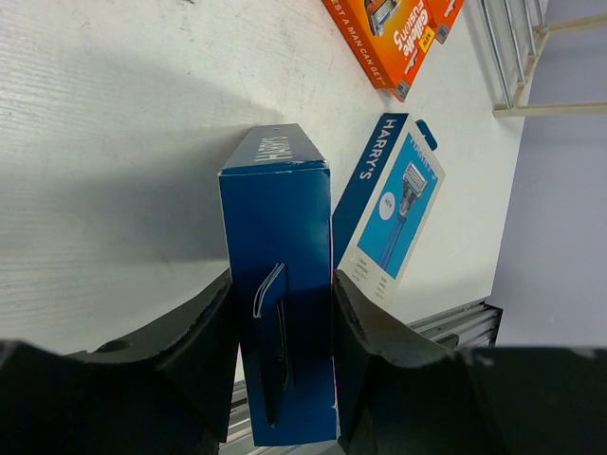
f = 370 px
How far is the pack at (283, 246) from me, looking through this camera (cm)? Leave out the unit.

12.1

Tell me the distance from the camera to the spot at pixel (305, 283). Report lengths in cm. Leave out the unit.

12.6

Tell me the distance from the camera to the spot at pixel (110, 81). Report lengths in cm. Leave out the unit.

21.5

